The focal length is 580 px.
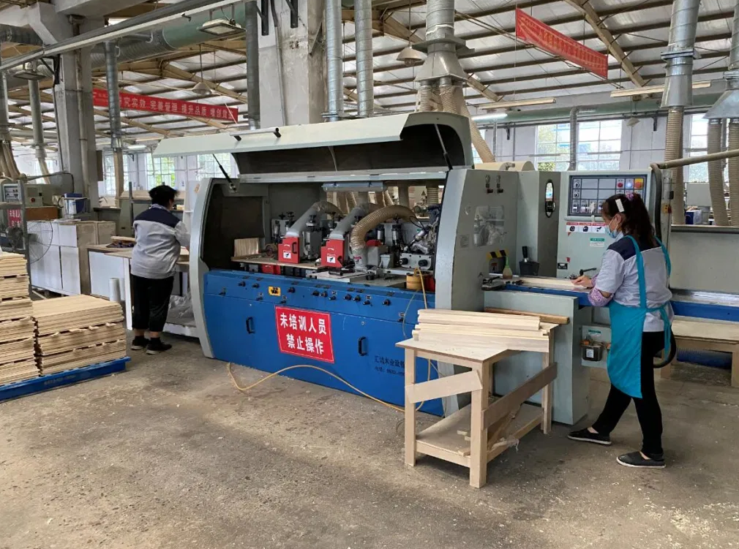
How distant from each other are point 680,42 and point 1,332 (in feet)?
14.7

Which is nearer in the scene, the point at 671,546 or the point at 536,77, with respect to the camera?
the point at 671,546

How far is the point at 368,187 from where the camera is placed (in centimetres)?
365

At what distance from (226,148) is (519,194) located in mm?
1798

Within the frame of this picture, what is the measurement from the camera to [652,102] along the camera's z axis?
407 inches

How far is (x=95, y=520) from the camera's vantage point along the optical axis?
2.31 metres

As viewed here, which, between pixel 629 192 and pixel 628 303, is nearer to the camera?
pixel 628 303

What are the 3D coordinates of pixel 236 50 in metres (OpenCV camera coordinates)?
(-2.13, -3.61, 9.29)

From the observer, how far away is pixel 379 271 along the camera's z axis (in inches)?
143

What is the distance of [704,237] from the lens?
14.0 feet

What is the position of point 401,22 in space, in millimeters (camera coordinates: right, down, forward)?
(473, -3754, 8627)

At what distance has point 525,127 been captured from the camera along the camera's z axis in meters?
14.7

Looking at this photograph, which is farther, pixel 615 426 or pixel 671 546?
pixel 615 426

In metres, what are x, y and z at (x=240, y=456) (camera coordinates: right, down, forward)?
(-0.63, 0.88, 2.83)

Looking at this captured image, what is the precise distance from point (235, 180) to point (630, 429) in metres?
3.01

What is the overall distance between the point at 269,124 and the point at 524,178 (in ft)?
9.16

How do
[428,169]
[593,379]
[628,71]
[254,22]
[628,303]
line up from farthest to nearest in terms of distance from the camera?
[628,71]
[254,22]
[593,379]
[428,169]
[628,303]

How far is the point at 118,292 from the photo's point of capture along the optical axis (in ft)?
16.9

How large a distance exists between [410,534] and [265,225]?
113 inches

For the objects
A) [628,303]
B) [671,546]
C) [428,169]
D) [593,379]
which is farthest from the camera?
[593,379]

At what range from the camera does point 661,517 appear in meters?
2.28

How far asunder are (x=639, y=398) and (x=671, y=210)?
1.81 m

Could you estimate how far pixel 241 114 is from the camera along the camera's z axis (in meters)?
13.5
